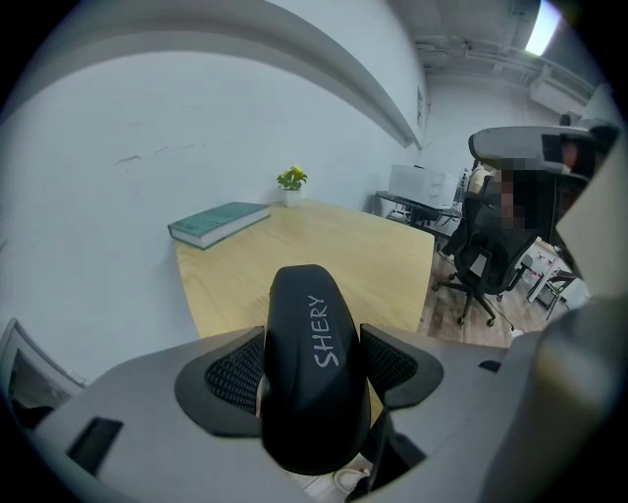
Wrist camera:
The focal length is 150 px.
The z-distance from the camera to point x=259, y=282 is 0.205 meters.
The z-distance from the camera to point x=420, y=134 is 1.648 meters.
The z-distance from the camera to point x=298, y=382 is 0.072 meters.
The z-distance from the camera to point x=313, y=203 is 0.657 meters.
